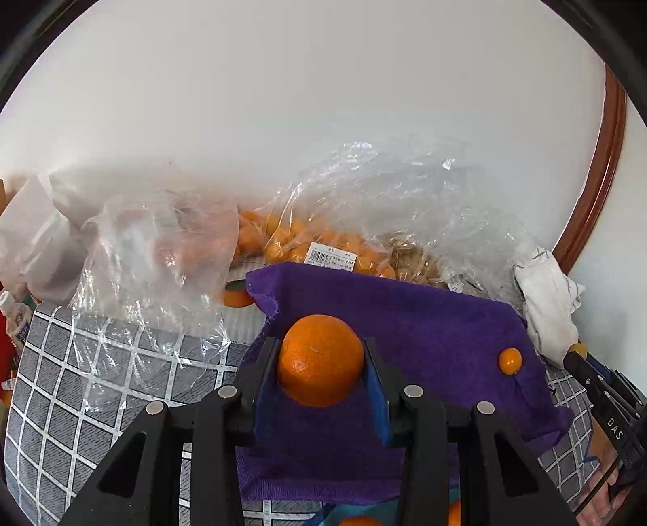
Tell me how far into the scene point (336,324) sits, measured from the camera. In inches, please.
4.3 inches.
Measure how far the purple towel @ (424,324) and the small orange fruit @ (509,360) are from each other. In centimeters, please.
12.3 centimeters.
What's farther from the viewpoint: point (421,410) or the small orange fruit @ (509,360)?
The small orange fruit @ (509,360).
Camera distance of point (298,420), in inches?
6.7 inches.
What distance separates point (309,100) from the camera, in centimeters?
25.6 centimeters.
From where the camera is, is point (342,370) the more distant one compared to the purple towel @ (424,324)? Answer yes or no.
No.
